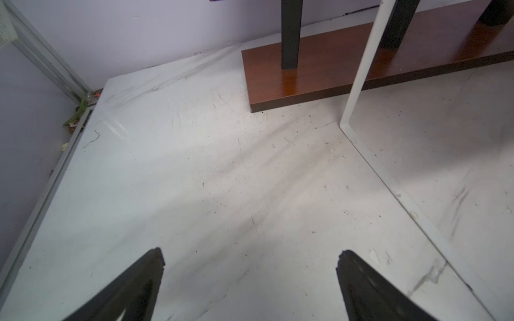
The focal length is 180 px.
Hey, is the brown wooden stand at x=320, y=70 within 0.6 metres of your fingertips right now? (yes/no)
yes
